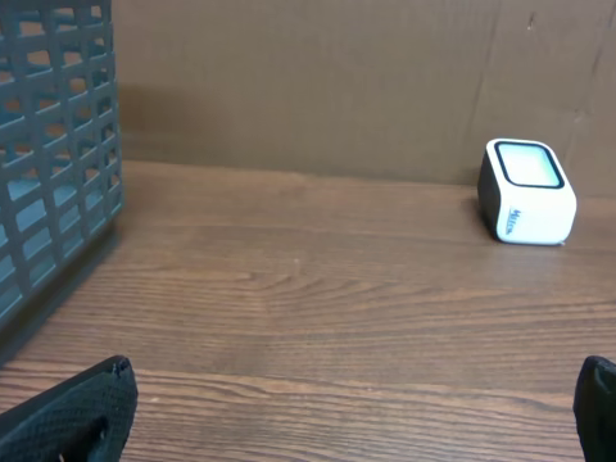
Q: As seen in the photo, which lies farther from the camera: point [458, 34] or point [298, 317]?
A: Point [458, 34] is more distant.
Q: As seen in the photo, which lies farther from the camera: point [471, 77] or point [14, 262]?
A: Point [471, 77] is more distant.
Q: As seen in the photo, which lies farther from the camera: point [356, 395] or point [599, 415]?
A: Point [356, 395] is more distant.
